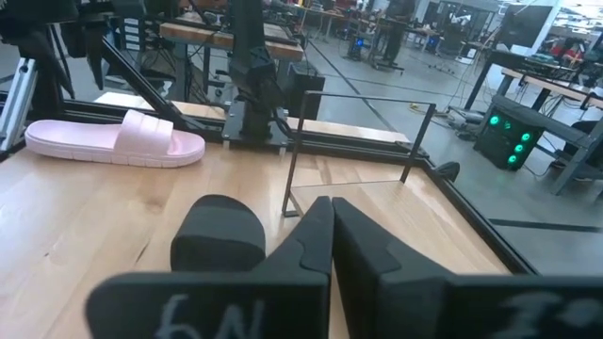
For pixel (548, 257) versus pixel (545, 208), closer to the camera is pixel (548, 257).
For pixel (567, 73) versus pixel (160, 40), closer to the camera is pixel (160, 40).
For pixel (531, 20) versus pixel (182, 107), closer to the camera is pixel (182, 107).
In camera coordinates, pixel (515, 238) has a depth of 6.3 feet.
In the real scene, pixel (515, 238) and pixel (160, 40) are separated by 8.3 feet, point to point.
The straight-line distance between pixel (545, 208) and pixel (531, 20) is 6.4 feet.
